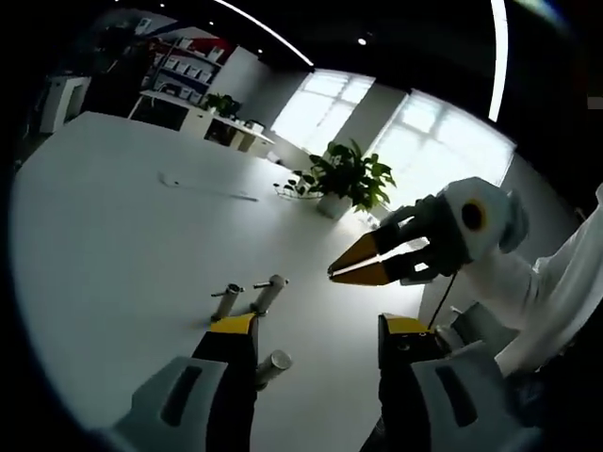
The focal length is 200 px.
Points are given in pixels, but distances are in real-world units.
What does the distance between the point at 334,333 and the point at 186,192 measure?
41.5cm

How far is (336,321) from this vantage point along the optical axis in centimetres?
32.6

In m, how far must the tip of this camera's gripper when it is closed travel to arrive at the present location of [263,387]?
0.13

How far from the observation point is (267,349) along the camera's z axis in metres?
0.20

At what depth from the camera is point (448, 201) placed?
0.494 feet

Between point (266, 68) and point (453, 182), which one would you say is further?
point (266, 68)

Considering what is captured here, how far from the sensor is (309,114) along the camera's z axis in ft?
11.04

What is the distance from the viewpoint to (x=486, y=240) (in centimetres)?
12.1

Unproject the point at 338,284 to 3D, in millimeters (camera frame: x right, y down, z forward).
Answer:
(55, 125, 441)

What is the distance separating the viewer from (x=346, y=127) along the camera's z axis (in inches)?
109.05

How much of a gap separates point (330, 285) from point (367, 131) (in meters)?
2.75

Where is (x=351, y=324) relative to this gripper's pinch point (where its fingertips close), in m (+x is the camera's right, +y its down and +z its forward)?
(0.067, 0.119, 0.226)

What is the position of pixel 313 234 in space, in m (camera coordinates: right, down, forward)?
(-0.003, 0.015, 0.609)

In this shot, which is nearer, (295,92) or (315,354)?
(315,354)

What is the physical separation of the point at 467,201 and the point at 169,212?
421 mm

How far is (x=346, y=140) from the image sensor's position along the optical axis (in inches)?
108.69

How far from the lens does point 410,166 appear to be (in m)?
2.29

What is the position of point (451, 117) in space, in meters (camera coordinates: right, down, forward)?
(1.868, -1.535, 1.916)

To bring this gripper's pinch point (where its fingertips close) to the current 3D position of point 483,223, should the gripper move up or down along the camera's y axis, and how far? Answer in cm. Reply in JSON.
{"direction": "up", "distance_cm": 6.4}

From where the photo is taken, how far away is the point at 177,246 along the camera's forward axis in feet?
0.81

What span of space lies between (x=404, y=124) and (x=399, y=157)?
1.741 ft

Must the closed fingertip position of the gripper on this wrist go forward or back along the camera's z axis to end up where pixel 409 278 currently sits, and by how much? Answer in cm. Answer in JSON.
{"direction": "forward", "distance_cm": 4.6}

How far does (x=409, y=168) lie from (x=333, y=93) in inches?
83.12

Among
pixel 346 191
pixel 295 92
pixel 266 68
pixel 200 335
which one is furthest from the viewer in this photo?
pixel 266 68

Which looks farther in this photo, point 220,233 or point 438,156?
point 438,156

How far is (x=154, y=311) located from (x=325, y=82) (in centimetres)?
434.9

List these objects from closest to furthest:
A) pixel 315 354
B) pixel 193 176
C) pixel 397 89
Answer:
pixel 315 354, pixel 193 176, pixel 397 89
